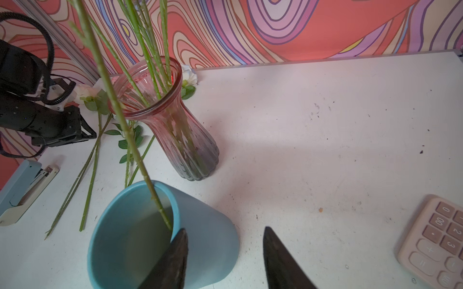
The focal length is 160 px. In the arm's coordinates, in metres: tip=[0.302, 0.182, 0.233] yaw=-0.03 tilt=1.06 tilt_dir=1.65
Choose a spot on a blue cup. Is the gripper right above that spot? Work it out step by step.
Blue cup: at (131, 240)
Spot straight below the gripper: (249, 252)
Error right in the image ≈ -0.096 m
Error up in the image ≈ 0.002 m
Image right, in the arm's axes = (cos(yaw), sin(yaw)) = (cos(-0.03), sin(-0.03)) = (1.000, -0.030)
Image up, in the arm's axes = (-sin(yaw), cos(yaw)) = (0.030, 1.000)
Move = error right · image right + error up · image up = -0.096 · (1.000, -0.030) + 0.002 · (0.030, 1.000) = (-0.096, 0.005) m
Goal = tip + move = (0.302, 0.182) + (-0.096, 0.005) = (0.206, 0.187) m
Distance to move = √((-0.096)² + 0.005²) = 0.096 m
Lined up (within 0.02 m)? 0.096 ≥ 0.02, so no
